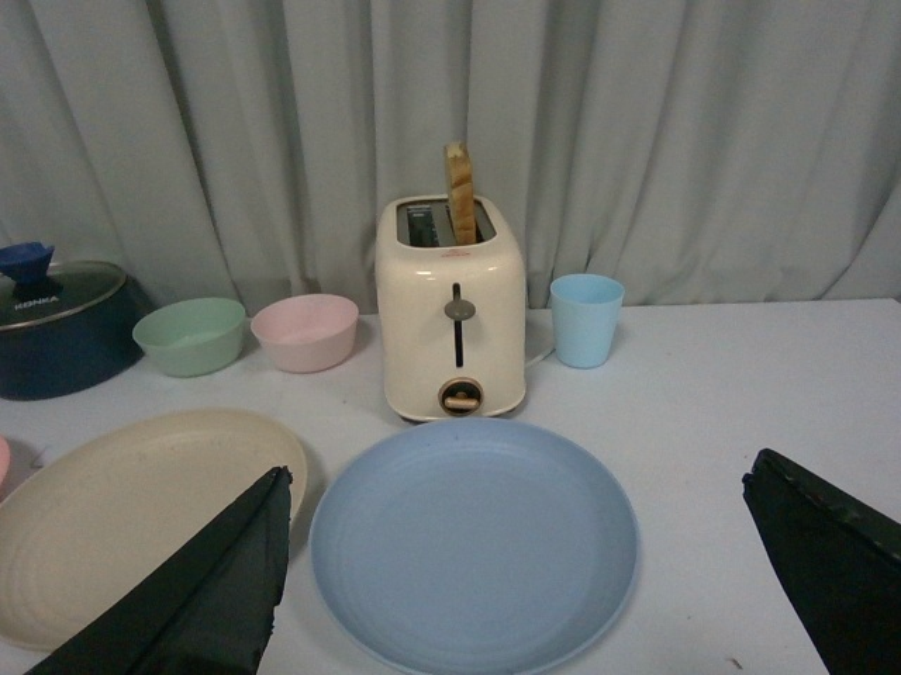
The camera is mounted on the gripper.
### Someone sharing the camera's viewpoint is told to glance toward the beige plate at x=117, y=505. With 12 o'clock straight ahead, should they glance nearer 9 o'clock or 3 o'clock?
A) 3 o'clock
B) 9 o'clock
B)

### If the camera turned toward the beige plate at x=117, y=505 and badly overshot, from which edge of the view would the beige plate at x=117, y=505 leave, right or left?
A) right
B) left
A)

